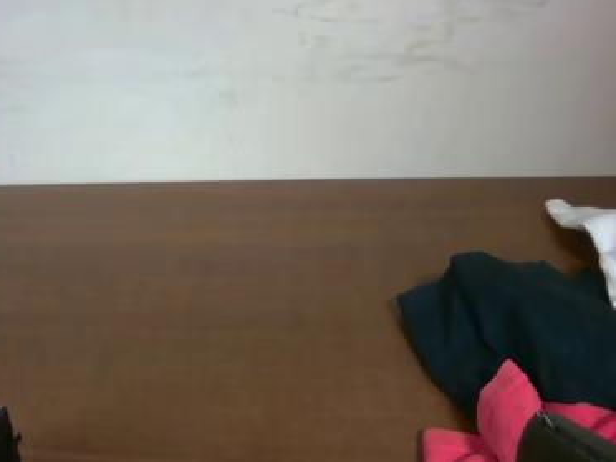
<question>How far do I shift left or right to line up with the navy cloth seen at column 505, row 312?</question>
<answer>Measured sideways from the fingers, the position of the navy cloth seen at column 505, row 312 is 15.8 centimeters right.</answer>
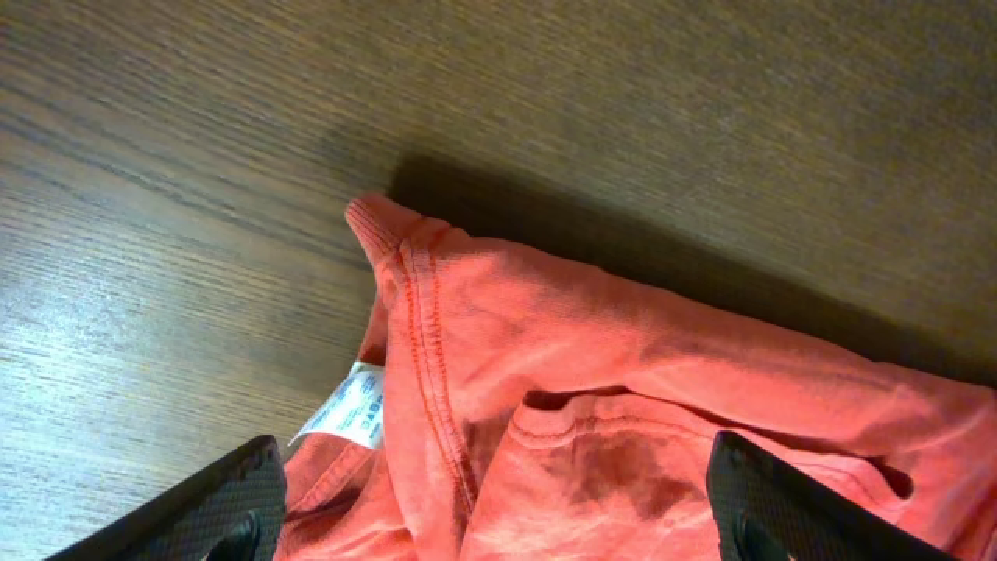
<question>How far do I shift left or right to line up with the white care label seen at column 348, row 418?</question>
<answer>Measured sideways from the fingers, the position of the white care label seen at column 348, row 418 is 4.7 centimeters left.</answer>
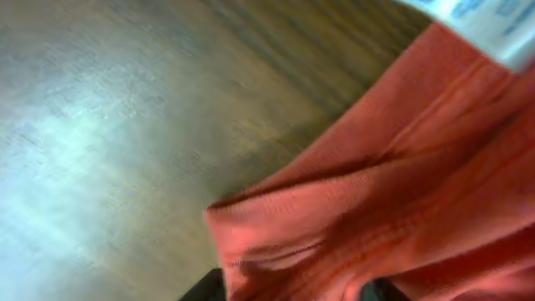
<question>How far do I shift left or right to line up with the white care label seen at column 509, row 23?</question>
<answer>Measured sideways from the fingers, the position of the white care label seen at column 509, row 23 is 4.5 centimeters right.</answer>
